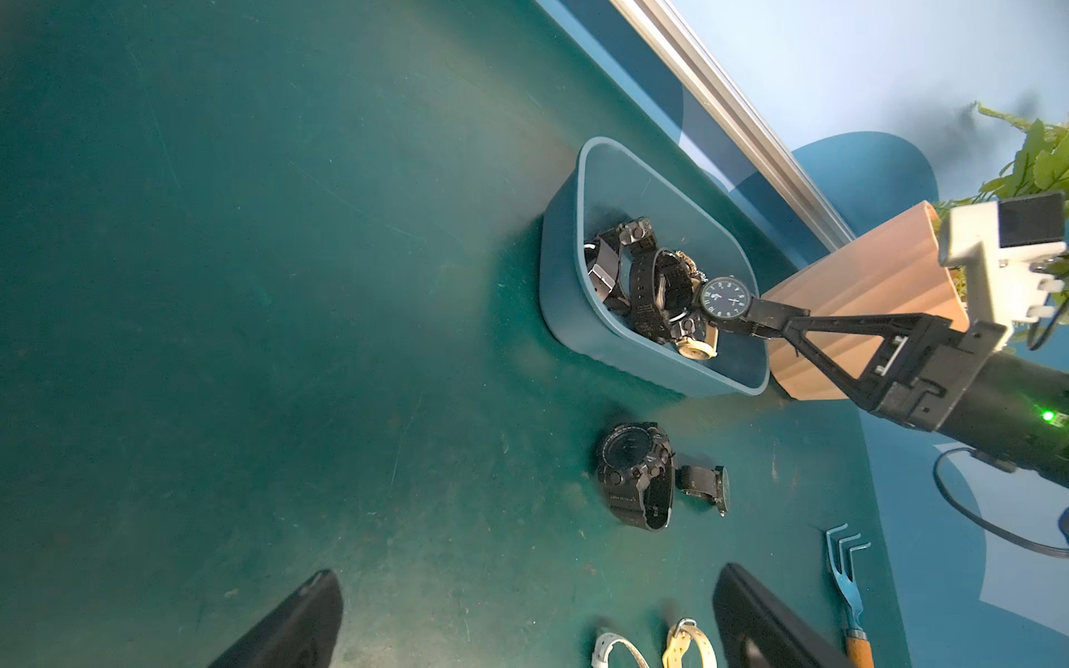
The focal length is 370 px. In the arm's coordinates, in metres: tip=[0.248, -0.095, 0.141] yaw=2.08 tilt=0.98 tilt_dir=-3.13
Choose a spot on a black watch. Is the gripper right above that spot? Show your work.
Black watch: at (636, 474)
Spot straight below the gripper: (387, 527)
Offset right in the picture ≈ 0.148 m
Offset up in the picture ≈ 0.026 m
Picture right, in the arm's axes = (cos(yaw), sin(yaw)) = (cos(2.08), sin(2.08)) = (-0.487, 0.873)
Picture up, in the arm's axes = (-sin(yaw), cos(yaw)) = (-0.873, -0.487)
Move = offset right * picture right + offset up * picture up = 0.148 * (-0.487, 0.873) + 0.026 * (-0.873, -0.487) = (-0.095, 0.117) m
Target = tip + move = (0.248, -0.095) + (-0.095, 0.117) = (0.153, 0.022) m
Length of the move = sqrt((-0.095)^2 + 0.117^2) = 0.151 m
Lined up (within 0.02 m)? 0.151 >= 0.02, so no
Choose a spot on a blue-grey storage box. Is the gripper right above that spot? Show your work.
Blue-grey storage box: at (614, 191)
Spot straight below the gripper: (387, 527)
Offset right in the picture ≈ 0.153 m
Offset up in the picture ≈ 0.249 m
Picture right, in the arm's axes = (cos(yaw), sin(yaw)) = (cos(2.08), sin(2.08)) = (-0.487, 0.873)
Picture up, in the arm's axes = (-sin(yaw), cos(yaw)) = (-0.873, -0.487)
Move = offset right * picture right + offset up * picture up = 0.153 * (-0.487, 0.873) + 0.249 * (-0.873, -0.487) = (-0.292, 0.012) m
Target = tip + move = (0.248, -0.095) + (-0.292, 0.012) = (-0.044, -0.083) m
Length of the move = sqrt((-0.292)^2 + 0.012^2) = 0.292 m
Lined up (within 0.02 m)? 0.292 >= 0.02, so no
